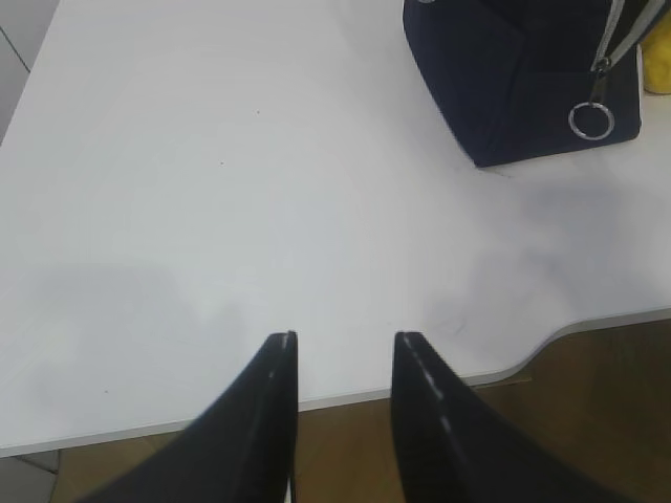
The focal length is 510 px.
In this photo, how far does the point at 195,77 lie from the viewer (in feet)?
1.75

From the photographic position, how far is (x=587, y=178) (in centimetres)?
39.7

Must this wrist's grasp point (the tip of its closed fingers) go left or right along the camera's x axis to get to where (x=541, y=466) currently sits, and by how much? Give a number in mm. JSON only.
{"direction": "right", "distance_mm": 24}

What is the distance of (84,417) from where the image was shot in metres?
0.32

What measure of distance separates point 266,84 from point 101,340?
0.941 feet

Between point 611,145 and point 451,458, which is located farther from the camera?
point 611,145

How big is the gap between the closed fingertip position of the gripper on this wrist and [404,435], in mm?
20

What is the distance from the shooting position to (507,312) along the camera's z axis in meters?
0.34

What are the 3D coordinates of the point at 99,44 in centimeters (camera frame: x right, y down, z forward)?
(-26.7, -21.5, 58.9)

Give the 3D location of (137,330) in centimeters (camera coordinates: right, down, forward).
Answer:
(-13.5, 6.6, 35.5)

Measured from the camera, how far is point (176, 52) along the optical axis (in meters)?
0.56

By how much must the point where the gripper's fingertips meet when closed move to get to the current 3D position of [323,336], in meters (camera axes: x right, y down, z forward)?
(-0.011, 0.032, 0.218)

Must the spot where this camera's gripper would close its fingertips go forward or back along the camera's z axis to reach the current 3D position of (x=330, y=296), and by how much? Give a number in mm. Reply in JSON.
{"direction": "forward", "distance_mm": 236}

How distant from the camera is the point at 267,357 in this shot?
0.332 ft

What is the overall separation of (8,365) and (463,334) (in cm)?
30.2

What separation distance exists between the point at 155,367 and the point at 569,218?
30.5 centimetres

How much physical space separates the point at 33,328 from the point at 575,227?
1.278ft

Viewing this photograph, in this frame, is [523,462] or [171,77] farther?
[171,77]

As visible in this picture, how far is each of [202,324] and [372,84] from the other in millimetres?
280

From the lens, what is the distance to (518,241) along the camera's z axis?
0.37 m

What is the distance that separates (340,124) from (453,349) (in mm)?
234

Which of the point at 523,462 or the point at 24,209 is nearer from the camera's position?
the point at 523,462

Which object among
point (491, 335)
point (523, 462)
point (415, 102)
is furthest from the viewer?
point (415, 102)

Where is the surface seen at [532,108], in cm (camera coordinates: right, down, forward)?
(13.9, -8.9, 36.7)

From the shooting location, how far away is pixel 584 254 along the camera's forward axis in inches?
14.03

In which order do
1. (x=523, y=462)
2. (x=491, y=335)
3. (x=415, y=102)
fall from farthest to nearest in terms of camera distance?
(x=415, y=102)
(x=491, y=335)
(x=523, y=462)

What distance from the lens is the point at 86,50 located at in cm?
58.4
